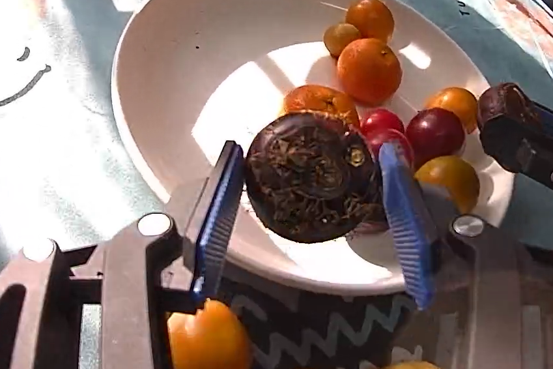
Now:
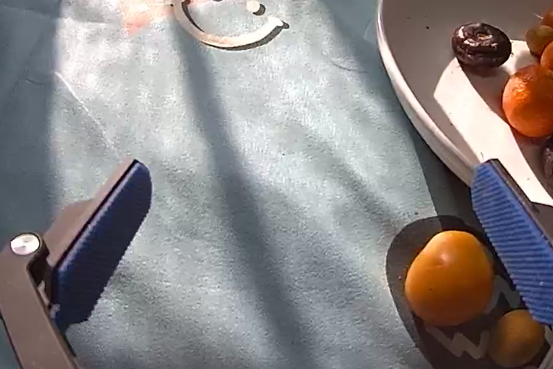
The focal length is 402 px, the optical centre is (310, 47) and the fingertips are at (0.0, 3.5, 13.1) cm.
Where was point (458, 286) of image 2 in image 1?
[211, 358]
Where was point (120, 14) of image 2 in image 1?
out of view
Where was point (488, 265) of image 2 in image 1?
[236, 336]
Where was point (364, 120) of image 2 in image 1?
[114, 173]
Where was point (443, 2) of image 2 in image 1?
[219, 13]
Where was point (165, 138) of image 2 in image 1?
out of view
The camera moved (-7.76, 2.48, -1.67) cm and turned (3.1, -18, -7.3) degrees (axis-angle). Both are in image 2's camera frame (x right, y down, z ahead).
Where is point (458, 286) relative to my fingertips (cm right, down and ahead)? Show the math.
In image 1: (211, 358)
Lens distortion: too large to triangulate
Depth ≈ 12.9 cm
Right of the camera ≈ 5.8 cm
Down from the camera ≈ 9.3 cm
From the fingertips = (right, down, depth) − fingertips = (5.8, 9.3, 12.9) − (0.0, 3.5, 13.1) = (5.8, 5.8, -0.2) cm
Between the fingers? no
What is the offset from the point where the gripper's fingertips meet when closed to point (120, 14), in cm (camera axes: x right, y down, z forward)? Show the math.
In image 1: out of view, so can't triangulate
Depth ≈ 24.0 cm
Right of the camera ≈ -12.3 cm
Down from the camera ≈ -2.2 cm
From the fingertips = (right, down, depth) − fingertips = (-12.3, -2.2, 24.0) − (0.0, 3.5, 13.1) = (-12.3, -5.7, 10.9) cm
Between the fingers? no
